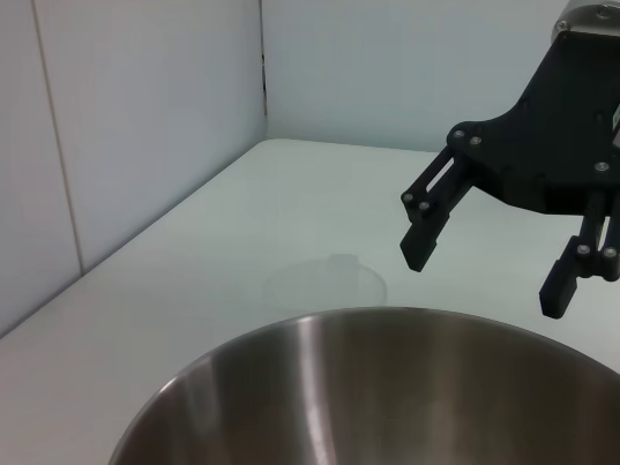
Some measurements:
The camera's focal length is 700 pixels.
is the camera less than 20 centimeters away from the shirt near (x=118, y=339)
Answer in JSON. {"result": null}
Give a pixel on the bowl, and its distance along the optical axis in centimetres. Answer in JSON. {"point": [406, 397], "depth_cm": 33.9}
